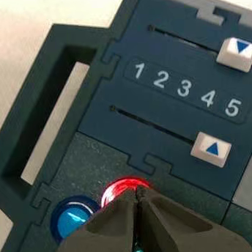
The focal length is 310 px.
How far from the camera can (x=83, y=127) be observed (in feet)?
0.63

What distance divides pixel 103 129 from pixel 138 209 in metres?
0.08

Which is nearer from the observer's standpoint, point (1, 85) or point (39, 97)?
point (39, 97)

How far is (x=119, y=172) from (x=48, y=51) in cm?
9.2

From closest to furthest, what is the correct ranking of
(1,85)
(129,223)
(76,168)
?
(129,223)
(76,168)
(1,85)

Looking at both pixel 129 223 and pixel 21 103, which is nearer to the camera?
pixel 129 223

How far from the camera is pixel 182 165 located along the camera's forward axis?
18.0cm

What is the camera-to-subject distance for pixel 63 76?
0.21m

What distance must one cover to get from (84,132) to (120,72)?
0.142ft

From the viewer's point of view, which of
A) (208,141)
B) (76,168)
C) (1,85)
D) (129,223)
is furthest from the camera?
(1,85)

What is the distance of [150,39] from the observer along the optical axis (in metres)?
0.20

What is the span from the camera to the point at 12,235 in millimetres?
185

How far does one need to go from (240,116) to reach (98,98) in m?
0.08

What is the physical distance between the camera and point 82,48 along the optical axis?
20.3 cm

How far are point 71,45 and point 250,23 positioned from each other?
4.35 inches

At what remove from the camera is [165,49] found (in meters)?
0.19

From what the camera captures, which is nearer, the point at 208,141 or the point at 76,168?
the point at 208,141

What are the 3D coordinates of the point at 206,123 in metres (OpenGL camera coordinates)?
(0.046, 0.001, -0.182)

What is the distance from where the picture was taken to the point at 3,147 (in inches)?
7.72

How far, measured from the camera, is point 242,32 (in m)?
0.19

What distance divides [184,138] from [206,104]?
2.4 centimetres

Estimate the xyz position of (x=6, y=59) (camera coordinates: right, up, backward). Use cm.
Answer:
(-11.7, 6.5, -30.5)

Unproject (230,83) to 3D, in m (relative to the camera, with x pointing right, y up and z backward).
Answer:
(0.061, 0.025, -0.185)
